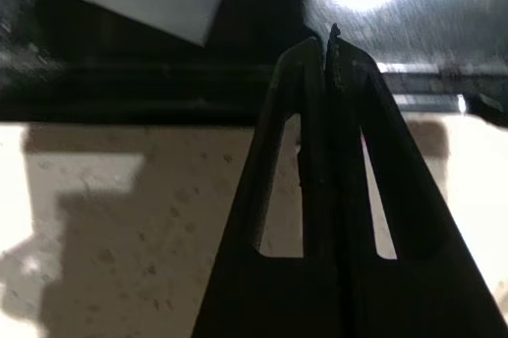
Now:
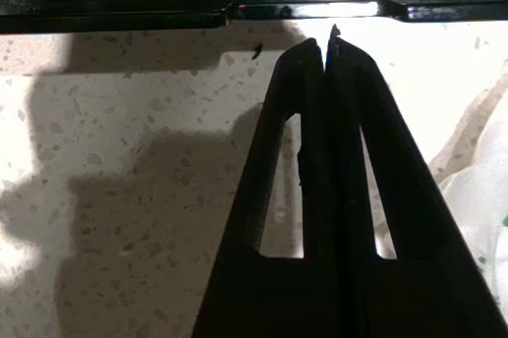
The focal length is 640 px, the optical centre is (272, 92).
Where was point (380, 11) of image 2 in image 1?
[464, 109]
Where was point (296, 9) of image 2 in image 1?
hidden
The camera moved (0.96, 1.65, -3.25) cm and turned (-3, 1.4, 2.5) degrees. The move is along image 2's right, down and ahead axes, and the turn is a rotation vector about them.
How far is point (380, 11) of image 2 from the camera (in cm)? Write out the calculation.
Match in image 1: (464, 109)
Lens distortion: small
With the camera's turn undone = (464, 109) rotated by (3, -1.4, -2.5) degrees = (447, 67)
Shift in x = 447 - 380 = 67 px
Pixels from centre = 447 - 272 = 175 px
Depth = (focal length * move right - pixels from centre * move ahead) / shift = (640 * 0.96 - 175 * (-3.25)) / 67 = (614.4 - (-568.75)) / 67 = 1183.15 / 67 = 17.7 cm
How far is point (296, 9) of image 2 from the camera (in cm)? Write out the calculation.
Match in image 1: hidden, so can't triangulate
Estimated depth ≈ 16.9 cm
